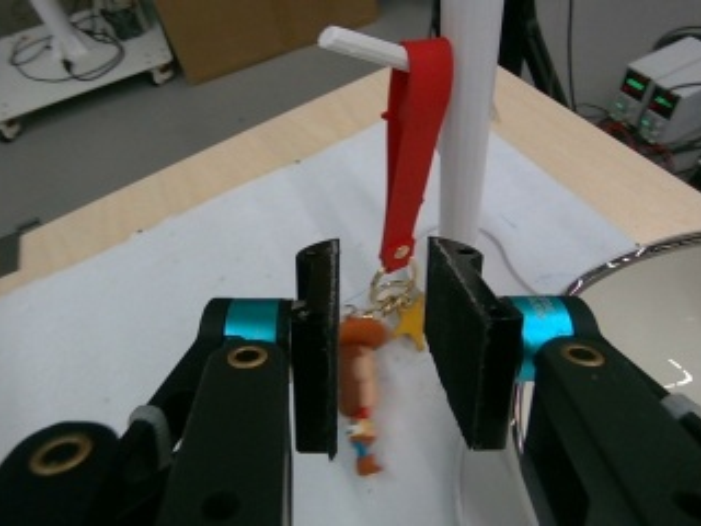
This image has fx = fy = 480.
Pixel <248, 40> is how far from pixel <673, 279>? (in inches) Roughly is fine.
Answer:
about 66 in
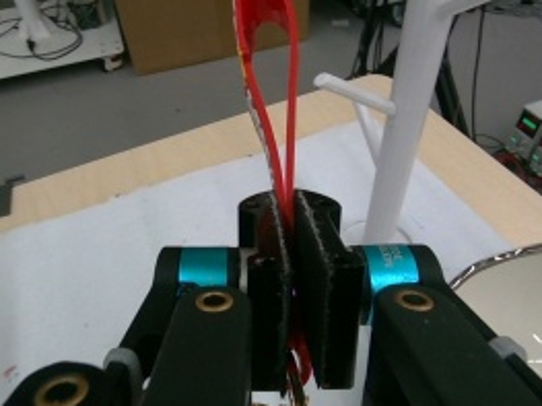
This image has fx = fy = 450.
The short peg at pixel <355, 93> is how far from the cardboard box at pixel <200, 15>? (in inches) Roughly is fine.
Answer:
about 63 in
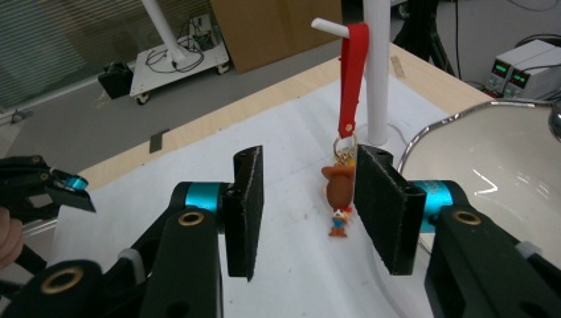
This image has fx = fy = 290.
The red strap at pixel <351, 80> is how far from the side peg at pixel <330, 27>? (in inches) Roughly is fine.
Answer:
about 2 in
